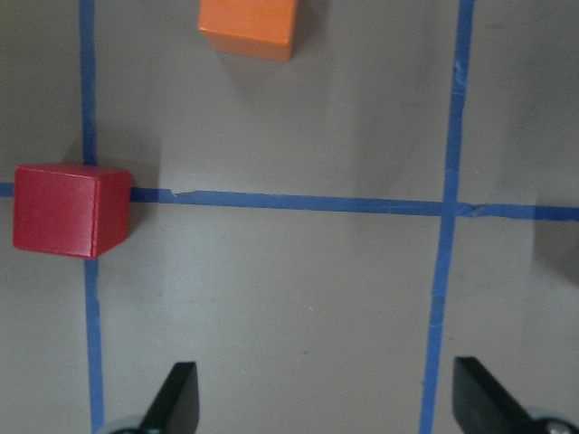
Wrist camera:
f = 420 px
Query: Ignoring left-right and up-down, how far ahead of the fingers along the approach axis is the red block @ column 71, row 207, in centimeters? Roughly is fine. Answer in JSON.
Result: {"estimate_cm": 9}
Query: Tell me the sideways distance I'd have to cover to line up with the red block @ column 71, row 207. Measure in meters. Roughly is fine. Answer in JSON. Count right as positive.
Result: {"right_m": -0.14}
